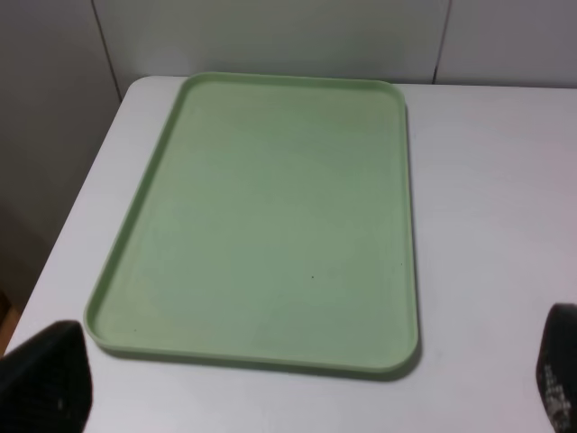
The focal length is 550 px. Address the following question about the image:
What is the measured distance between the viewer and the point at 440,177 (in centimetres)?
56.7

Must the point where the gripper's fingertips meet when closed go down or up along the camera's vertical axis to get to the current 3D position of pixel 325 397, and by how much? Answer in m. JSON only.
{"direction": "down", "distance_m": 0.102}

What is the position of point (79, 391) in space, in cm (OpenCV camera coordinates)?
(-4.5, 3.6, 11.6)

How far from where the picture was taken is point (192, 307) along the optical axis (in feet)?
1.508

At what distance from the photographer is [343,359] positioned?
1.398 feet

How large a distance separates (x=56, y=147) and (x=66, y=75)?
128mm

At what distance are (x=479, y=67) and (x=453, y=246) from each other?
264 millimetres

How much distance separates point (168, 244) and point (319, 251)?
14.0 centimetres

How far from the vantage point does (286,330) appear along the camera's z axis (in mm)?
444

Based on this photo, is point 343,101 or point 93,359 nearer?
point 93,359

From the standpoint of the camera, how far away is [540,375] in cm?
12.2

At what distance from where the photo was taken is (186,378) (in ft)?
1.374

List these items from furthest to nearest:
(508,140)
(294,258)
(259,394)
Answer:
(508,140)
(294,258)
(259,394)

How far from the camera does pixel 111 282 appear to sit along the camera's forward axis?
47.7 cm

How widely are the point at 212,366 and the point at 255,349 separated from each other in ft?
0.117

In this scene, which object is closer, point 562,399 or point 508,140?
point 562,399

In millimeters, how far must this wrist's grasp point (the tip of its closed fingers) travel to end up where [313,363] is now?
305

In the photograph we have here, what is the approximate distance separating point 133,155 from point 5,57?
21.0 centimetres

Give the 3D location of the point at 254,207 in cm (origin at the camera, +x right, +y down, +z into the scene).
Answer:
(-3.8, -1.3, 53.8)

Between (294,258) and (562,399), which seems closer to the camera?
(562,399)

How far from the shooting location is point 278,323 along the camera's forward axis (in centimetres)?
44.9

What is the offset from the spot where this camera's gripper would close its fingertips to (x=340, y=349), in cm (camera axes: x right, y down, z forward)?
(3.4, 7.2, 30.8)

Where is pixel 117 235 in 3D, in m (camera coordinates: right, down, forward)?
(-0.161, 0.015, 0.504)

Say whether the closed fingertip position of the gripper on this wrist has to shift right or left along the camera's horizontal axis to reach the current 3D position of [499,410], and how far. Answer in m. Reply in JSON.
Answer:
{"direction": "right", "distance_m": 0.147}

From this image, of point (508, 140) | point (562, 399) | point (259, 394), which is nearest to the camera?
point (562, 399)

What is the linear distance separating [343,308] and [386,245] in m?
0.081

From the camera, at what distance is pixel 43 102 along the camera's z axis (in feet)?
2.287
